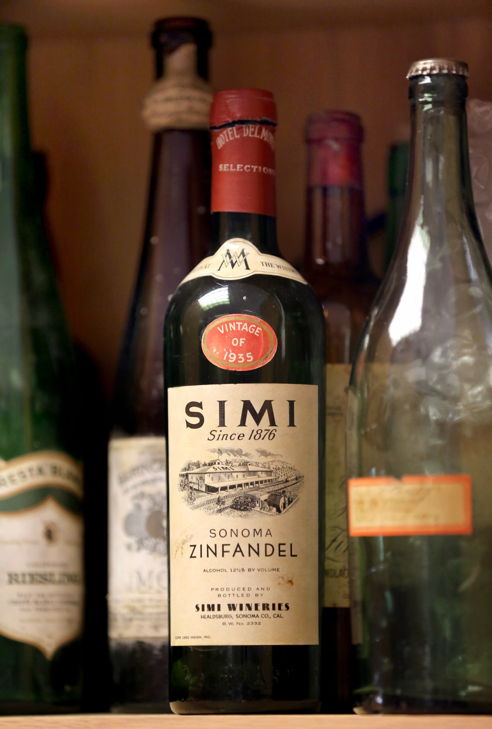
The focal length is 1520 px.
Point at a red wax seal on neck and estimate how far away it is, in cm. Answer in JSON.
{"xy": [243, 151], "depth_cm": 74.7}
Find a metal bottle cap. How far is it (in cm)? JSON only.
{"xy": [438, 67], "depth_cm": 71.0}
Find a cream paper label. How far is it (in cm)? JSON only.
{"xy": [245, 514], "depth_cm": 70.2}
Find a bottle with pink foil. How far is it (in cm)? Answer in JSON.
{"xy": [342, 335], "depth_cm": 79.2}
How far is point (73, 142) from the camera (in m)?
0.96
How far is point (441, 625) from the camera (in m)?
0.67
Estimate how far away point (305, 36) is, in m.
0.94
